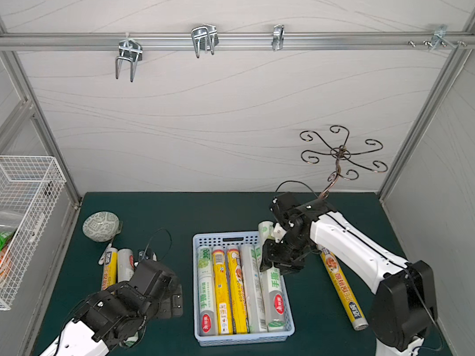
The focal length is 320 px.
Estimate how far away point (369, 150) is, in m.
0.911
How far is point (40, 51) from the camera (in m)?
0.862
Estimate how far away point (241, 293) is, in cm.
93.5
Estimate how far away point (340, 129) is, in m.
0.970
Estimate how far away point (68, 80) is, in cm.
93.4
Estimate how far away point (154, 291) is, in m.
0.564
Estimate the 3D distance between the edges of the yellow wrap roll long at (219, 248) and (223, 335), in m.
0.276
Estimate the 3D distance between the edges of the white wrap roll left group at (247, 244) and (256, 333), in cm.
28.3
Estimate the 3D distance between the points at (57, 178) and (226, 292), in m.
0.541
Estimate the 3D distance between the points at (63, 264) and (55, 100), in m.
0.503
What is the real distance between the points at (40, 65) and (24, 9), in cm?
12.9
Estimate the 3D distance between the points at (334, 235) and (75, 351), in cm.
47.2
